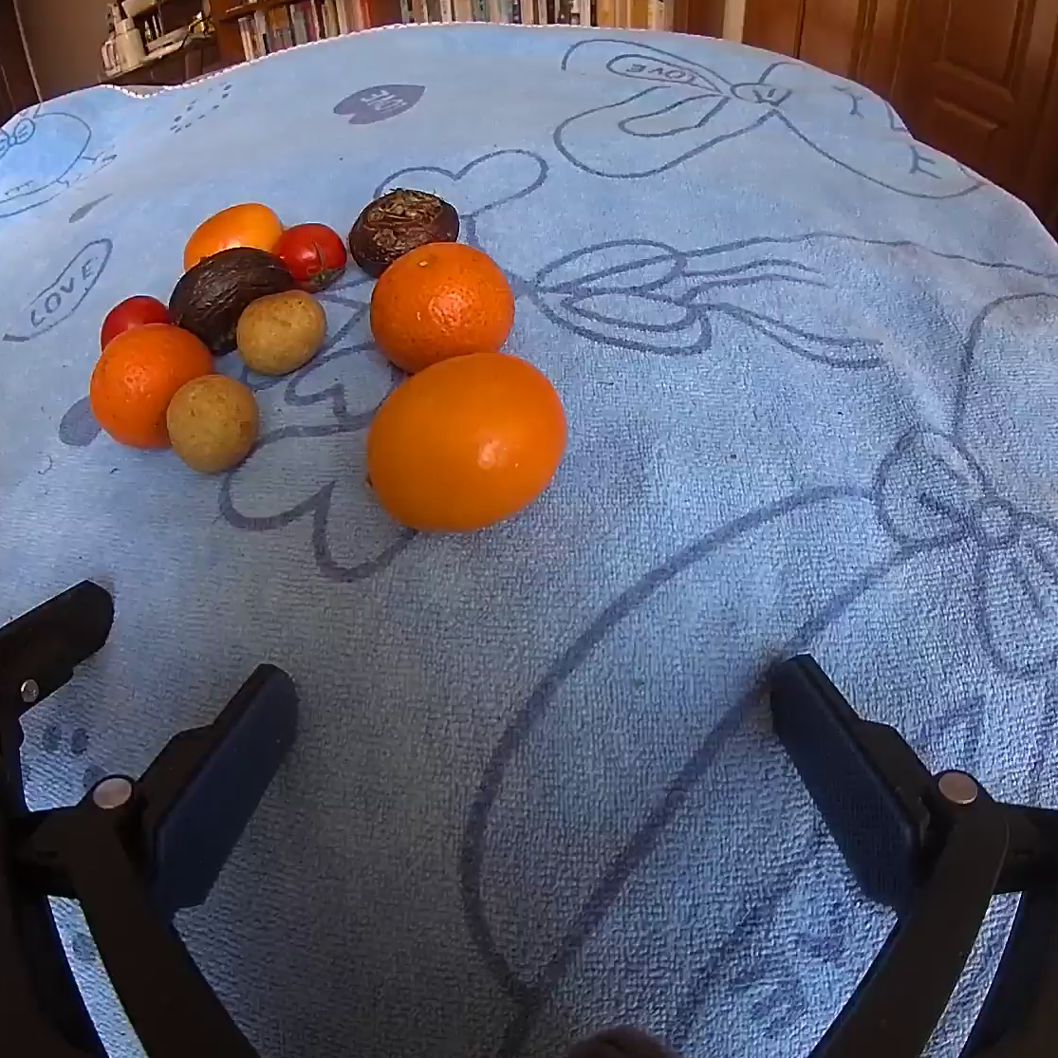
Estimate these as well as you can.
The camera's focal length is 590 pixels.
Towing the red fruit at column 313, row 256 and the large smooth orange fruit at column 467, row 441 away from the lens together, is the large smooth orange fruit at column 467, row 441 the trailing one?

Yes

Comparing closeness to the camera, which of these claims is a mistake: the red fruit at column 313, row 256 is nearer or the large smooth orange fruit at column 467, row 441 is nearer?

The red fruit is nearer

